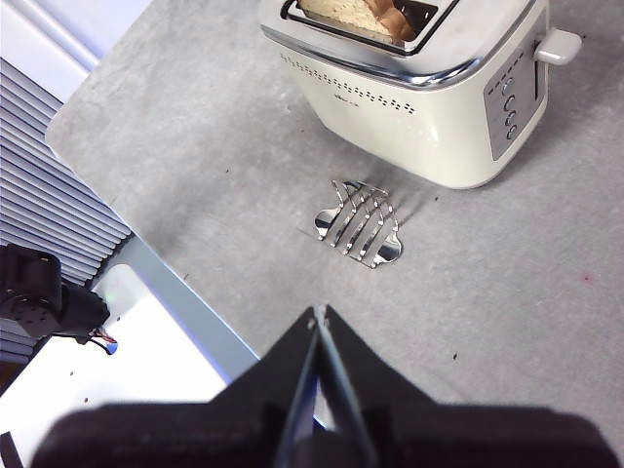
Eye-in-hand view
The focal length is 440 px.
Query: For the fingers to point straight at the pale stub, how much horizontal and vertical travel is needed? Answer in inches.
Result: Right 7.0 inches; up 3.3 inches
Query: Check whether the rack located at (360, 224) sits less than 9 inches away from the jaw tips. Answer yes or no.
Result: No
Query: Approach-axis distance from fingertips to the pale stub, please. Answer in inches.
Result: Approx. 10.0 inches
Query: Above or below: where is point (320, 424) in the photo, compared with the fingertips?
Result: Below
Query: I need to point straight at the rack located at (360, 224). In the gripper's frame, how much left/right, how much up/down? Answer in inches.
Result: Right 1.8 inches; down 3.8 inches
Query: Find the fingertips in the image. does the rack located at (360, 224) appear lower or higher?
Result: Higher
